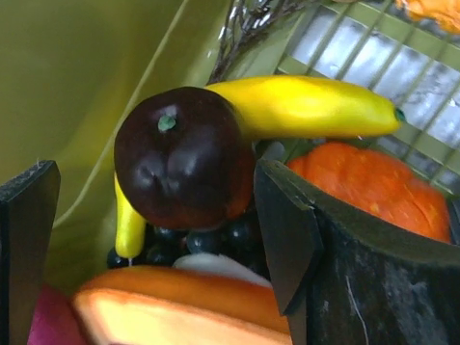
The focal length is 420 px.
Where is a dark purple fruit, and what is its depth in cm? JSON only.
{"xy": [181, 157], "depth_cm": 16.6}
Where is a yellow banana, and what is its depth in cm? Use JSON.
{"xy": [305, 106], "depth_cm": 18.8}
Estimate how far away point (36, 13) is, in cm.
15.4
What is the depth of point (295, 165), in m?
0.188
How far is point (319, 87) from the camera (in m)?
0.187
